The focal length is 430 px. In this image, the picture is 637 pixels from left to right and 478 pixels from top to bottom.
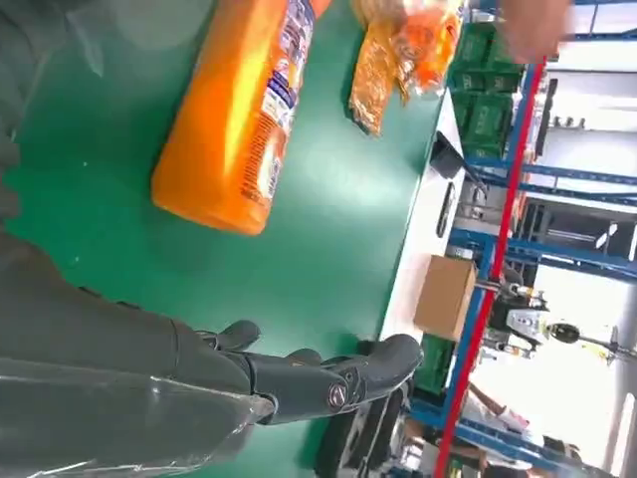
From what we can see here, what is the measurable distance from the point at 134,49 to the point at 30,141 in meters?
0.090

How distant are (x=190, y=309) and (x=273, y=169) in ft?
0.492

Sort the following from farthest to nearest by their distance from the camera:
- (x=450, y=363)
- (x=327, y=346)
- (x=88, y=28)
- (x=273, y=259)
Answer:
(x=450, y=363)
(x=327, y=346)
(x=273, y=259)
(x=88, y=28)

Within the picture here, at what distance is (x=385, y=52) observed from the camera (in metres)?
0.608

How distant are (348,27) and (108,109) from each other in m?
0.354

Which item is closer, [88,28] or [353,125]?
[88,28]

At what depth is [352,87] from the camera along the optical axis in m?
0.548

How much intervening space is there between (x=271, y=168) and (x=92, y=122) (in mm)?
116

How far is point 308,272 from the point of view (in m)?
0.559

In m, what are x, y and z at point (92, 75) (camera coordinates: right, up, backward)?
(-0.131, 0.095, -0.245)

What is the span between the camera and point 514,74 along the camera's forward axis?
2723mm

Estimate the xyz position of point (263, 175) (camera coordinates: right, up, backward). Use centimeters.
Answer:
(-3.8, 4.4, -29.8)

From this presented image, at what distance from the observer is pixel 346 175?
600 mm

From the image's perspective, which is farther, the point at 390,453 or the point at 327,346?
the point at 390,453

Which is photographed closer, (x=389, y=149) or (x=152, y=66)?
(x=152, y=66)

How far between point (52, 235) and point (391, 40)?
0.529 metres

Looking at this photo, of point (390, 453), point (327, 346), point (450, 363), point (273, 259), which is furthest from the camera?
point (450, 363)

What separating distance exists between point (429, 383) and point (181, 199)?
7.913ft

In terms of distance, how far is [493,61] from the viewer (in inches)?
105.91

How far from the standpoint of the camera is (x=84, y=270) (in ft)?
0.880

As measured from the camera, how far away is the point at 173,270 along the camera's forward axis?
342 mm

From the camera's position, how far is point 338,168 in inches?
22.61

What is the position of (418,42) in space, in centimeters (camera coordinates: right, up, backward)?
(13.8, 27.3, -59.6)
